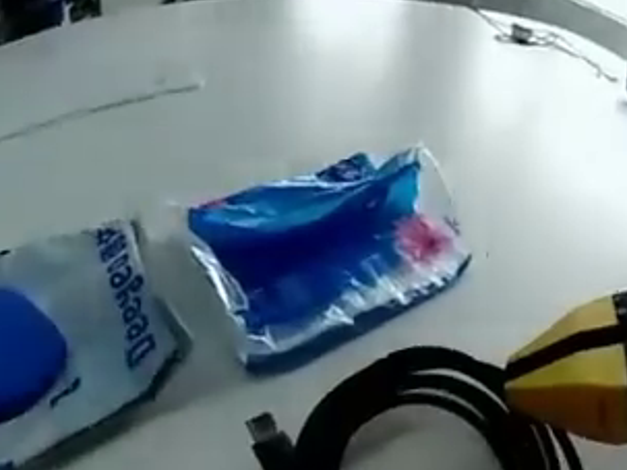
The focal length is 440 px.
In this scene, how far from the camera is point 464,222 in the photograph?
262 mm

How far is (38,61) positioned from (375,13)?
0.619 meters

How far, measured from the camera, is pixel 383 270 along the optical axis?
8.32 inches

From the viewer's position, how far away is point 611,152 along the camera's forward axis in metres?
0.415

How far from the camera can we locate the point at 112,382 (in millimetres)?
146

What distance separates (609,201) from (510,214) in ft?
0.430

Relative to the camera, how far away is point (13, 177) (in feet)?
0.909

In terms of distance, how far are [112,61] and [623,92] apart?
930 millimetres

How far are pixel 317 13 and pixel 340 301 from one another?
711 millimetres

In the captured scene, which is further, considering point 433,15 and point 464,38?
point 433,15

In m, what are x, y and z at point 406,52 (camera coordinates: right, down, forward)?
(0.129, -0.258, 0.568)

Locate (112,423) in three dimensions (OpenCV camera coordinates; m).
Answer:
(-0.077, 0.070, 0.144)

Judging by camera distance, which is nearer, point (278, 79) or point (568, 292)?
point (568, 292)

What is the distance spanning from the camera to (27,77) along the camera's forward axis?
0.470 metres

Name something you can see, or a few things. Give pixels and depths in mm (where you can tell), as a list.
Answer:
- white round table [67,54]: 538 mm
- coiled black cable [431,382]

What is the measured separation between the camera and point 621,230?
286 millimetres

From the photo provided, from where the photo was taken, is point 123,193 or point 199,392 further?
point 123,193

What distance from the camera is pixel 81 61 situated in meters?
0.505
